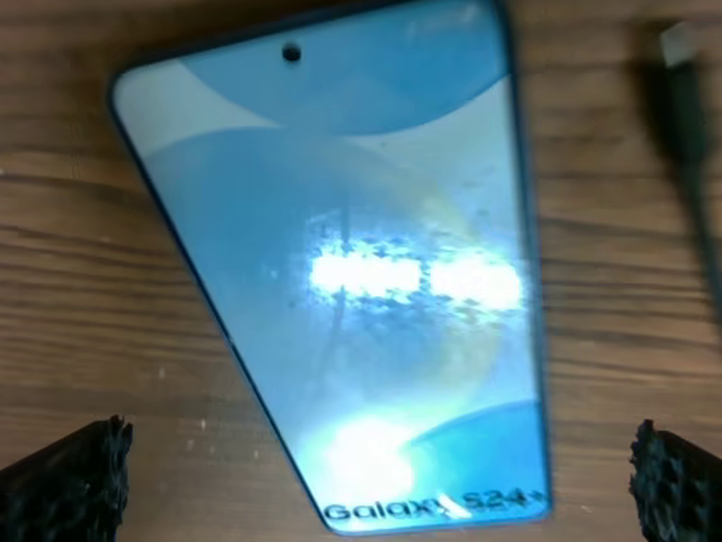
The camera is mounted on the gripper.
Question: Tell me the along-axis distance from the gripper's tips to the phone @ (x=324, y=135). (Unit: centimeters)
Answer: 2.7 centimeters

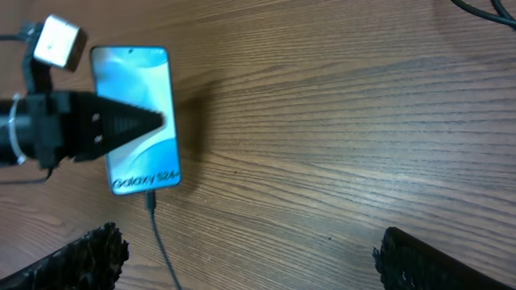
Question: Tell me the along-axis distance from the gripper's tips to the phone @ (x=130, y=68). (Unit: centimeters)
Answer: 21.2 centimeters

